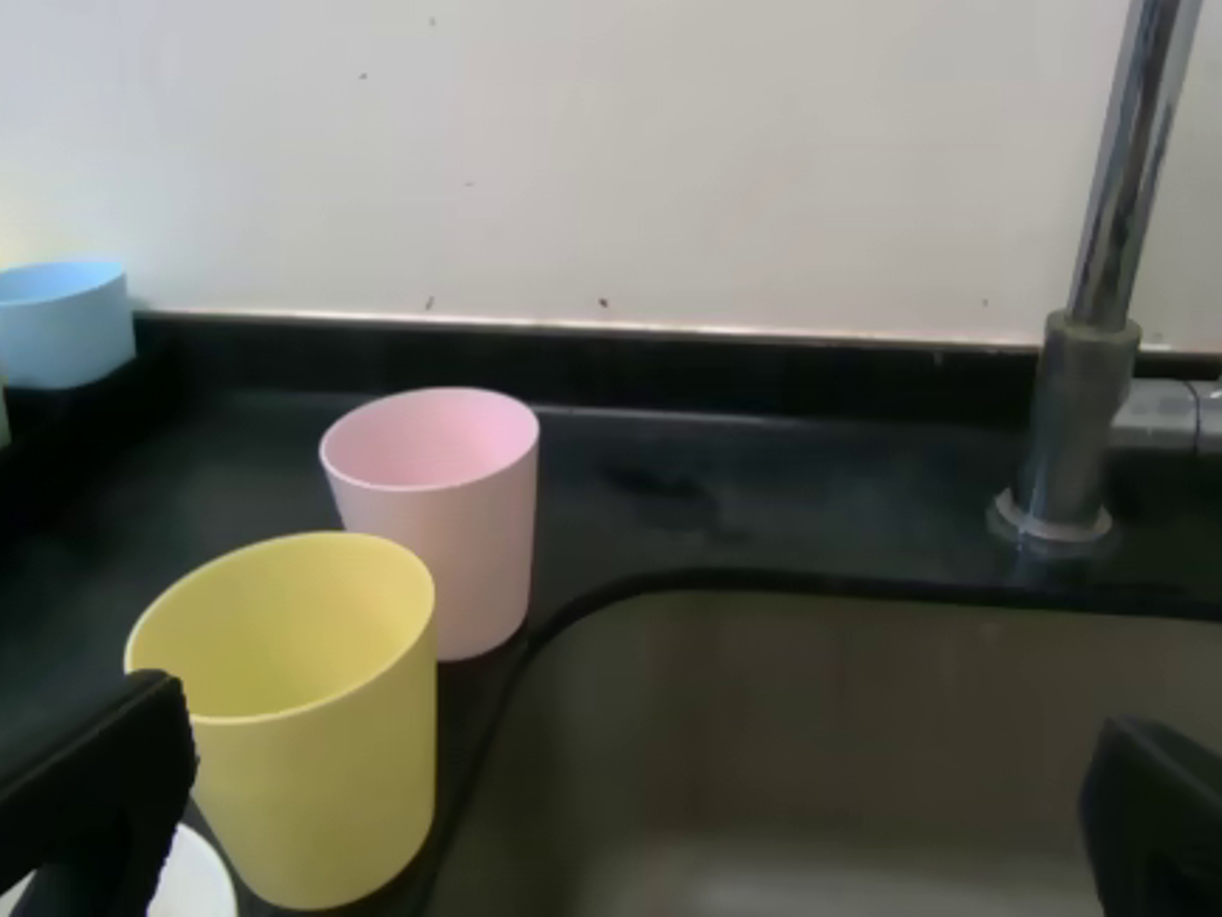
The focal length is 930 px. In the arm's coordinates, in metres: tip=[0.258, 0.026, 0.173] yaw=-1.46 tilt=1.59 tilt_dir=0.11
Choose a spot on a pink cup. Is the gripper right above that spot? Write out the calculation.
Pink cup: at (433, 512)
Going straight down, the gripper lands: below the picture
Gap right in the picture ≈ -0.075 m
Gap up in the picture ≈ 0.182 m
Picture right, in the arm's axes = (cos(yaw), sin(yaw)) = (cos(-1.46), sin(-1.46)) = (0.111, -0.994)
Picture up, in the arm's axes = (-sin(yaw), cos(yaw)) = (0.994, 0.111)
Move = gap right × picture right + gap up × picture up = -0.075 × (0.111, -0.994) + 0.182 × (0.994, 0.111) = (0.173, 0.095) m
Goal = tip + move = (0.258, 0.026) + (0.173, 0.095) = (0.431, 0.121) m
Length of the move = √(0.173² + 0.095²) = 0.197 m
Lined up (within 0.02 m)? 0.197 ≥ 0.02, so no
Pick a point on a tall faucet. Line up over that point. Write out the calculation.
Tall faucet: at (1124, 213)
Going straight down, the gripper lands: below the picture
Gap right in the picture ≈ 0.179 m
Gap up in the picture ≈ 0.283 m
Picture right, in the arm's axes = (cos(yaw), sin(yaw)) = (cos(-1.46), sin(-1.46)) = (0.111, -0.994)
Picture up, in the arm's axes = (-sin(yaw), cos(yaw)) = (0.994, 0.111)
Move = gap right × picture right + gap up × picture up = 0.179 × (0.111, -0.994) + 0.283 × (0.994, 0.111) = (0.301, -0.147) m
Goal = tip + move = (0.258, 0.026) + (0.301, -0.147) = (0.559, -0.121) m
Length of the move = √(0.301² + (-0.147)²) = 0.335 m
Lined up before moving (within 0.02 m)? 0.335 ≥ 0.02, so no
